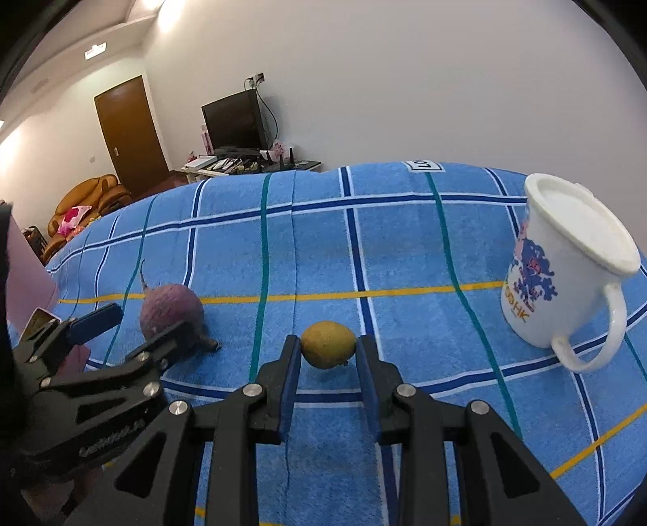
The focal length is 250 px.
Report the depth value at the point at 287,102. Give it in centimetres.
Estimated at 122.6 cm.
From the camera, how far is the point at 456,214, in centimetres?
I'd estimate 18.7 cm.
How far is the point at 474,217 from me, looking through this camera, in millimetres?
That's 185 mm.
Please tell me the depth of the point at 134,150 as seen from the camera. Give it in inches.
That's 104.9 in.
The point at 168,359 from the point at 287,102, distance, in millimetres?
My estimate is 1593 mm.
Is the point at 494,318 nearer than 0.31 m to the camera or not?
Yes
